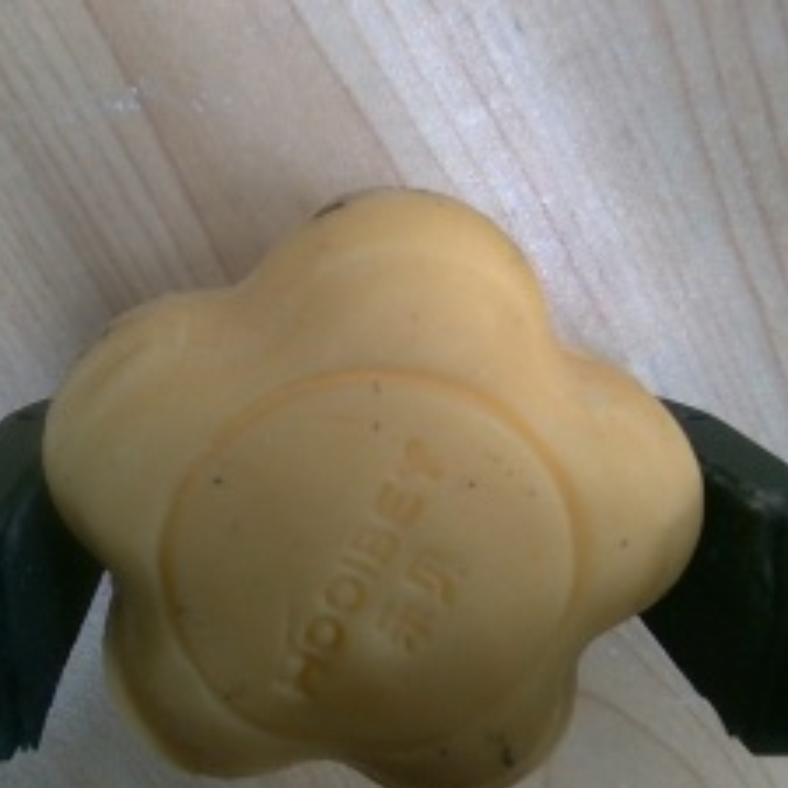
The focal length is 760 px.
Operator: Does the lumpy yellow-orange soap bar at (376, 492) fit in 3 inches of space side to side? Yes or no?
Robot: Yes
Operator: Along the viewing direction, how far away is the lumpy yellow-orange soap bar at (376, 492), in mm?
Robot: 60 millimetres
